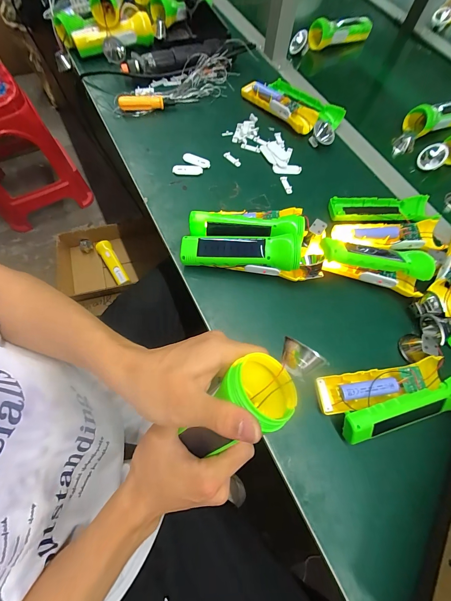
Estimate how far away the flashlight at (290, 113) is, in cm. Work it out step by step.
Endpoints: (241, 87), (335, 131)
Real span ~ 20.4 cm
Span in the image = sqrt((335 - 241)**2 + (131 - 87)**2) = 104 px
Focal length ~ 270 px
Distance = focal length * real span / span in the image = 270 * 20.4 / 104 = 53.0 cm
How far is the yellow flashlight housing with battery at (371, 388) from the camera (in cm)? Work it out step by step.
Endpoints: (317, 397), (438, 374)
Real span ~ 14.9 cm
Span in the image = sqrt((438 - 317)**2 + (397 - 374)**2) = 123 px
Distance = focal length * real span / span in the image = 270 * 14.9 / 123 = 32.7 cm
